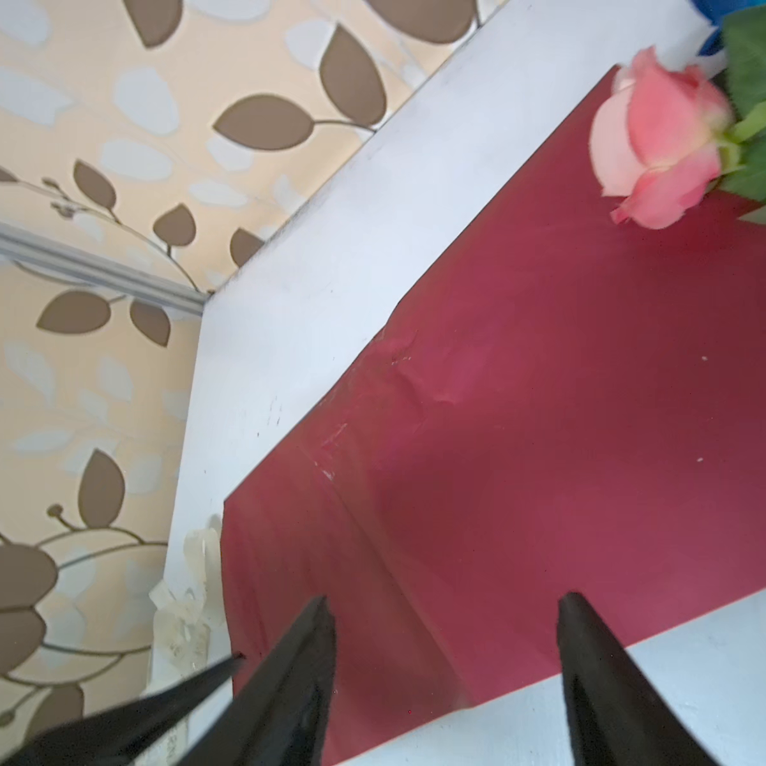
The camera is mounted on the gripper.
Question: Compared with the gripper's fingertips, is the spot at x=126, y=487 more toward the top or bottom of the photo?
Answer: top

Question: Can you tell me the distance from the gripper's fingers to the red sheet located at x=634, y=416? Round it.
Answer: about 0.16 m

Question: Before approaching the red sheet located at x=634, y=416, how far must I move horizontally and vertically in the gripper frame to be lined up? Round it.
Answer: 0.10 m right, 0.03 m down

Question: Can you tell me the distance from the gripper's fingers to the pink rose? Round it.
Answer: about 0.21 m

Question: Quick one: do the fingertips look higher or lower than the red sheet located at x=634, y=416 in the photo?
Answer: lower

